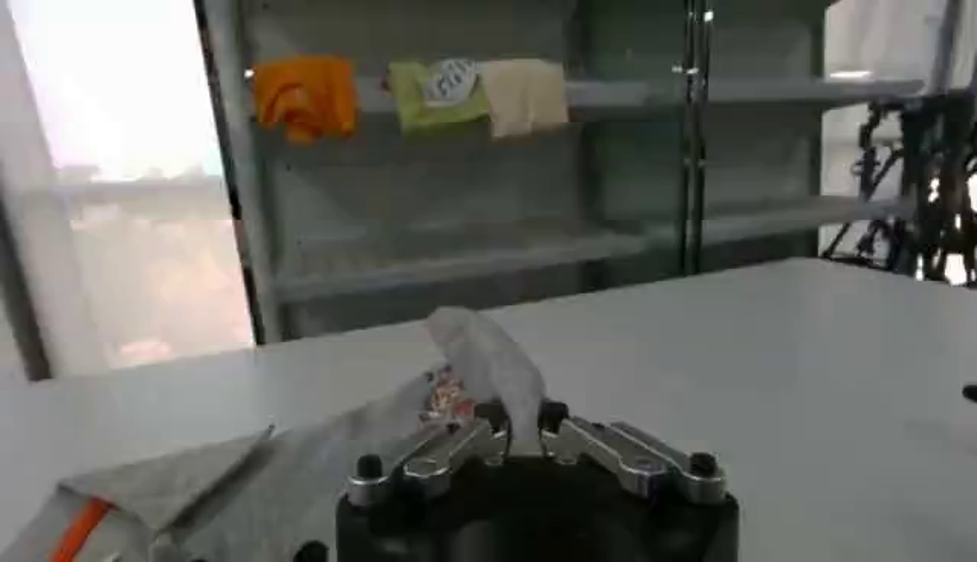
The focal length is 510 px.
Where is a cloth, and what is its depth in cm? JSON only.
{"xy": [303, 86], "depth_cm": 93.5}
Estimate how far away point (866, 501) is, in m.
0.25
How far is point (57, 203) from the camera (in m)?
1.37
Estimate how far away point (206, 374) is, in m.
0.45
